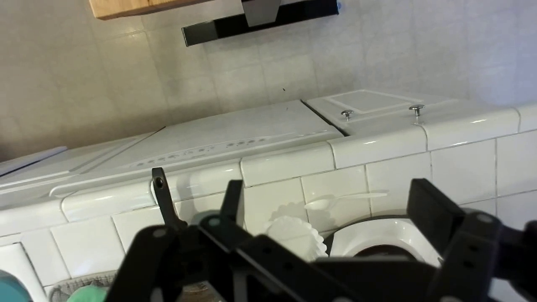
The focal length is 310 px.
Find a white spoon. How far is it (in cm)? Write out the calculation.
Pixel: (323, 204)
Endpoints: (304, 206), (381, 191)
Size in pixels = √((381 - 304)² + (206 - 191)²) = 78 px
Actual size ≈ 13.6 cm
Distance = focal length · actual size / size in pixels = 310 · 13.6 / 78 = 54.1 cm
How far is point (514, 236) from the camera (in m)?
0.113
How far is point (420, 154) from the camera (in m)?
0.520
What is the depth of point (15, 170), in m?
1.017
